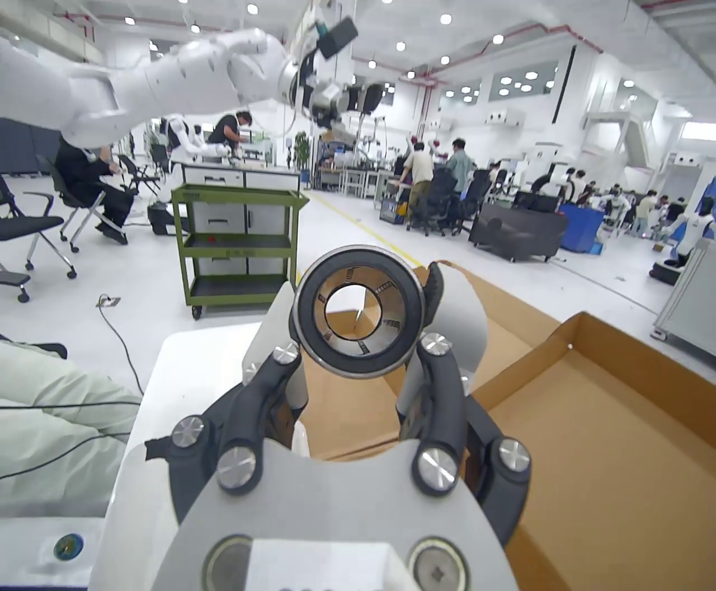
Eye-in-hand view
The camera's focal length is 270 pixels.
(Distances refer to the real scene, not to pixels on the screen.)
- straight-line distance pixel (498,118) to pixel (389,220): 3.89 m
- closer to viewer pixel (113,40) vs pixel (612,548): pixel (612,548)
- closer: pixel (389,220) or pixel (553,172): pixel (553,172)
